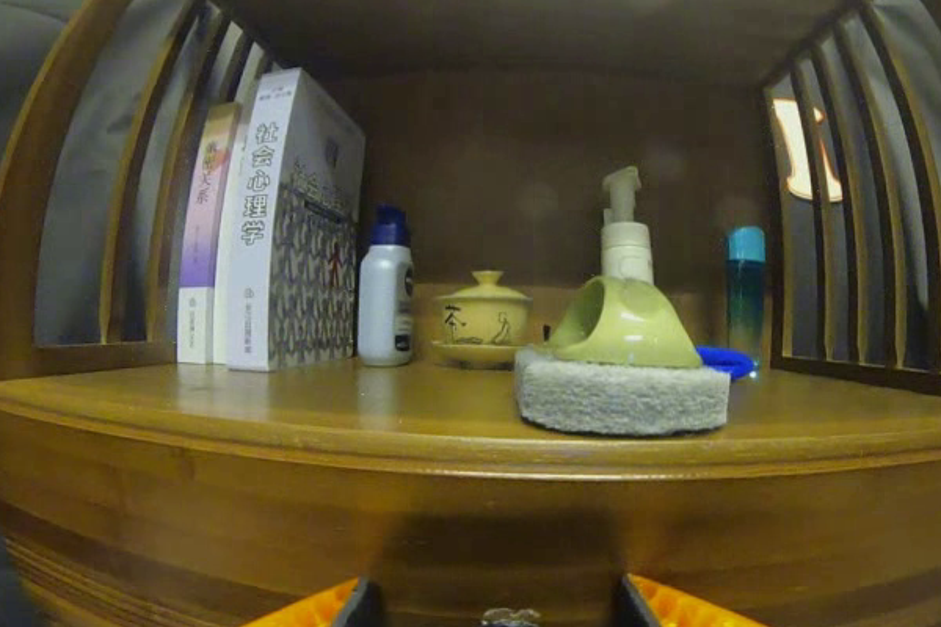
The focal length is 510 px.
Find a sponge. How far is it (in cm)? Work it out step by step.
Location: (584, 397)
Edge pixels: (517, 384), (727, 410)
Size in pixels = √((727 − 517)² + (410 − 384)²) = 212 px
Physical size ≈ 7.1 cm
Depth = focal length × physical size ÷ size in pixels = 510 × 7.1 ÷ 212 = 17.1 cm
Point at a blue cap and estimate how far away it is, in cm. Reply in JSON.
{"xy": [744, 240], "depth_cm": 38.1}
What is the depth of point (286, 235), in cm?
32.0
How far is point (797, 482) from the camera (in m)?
0.138
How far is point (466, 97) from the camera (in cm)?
47.7
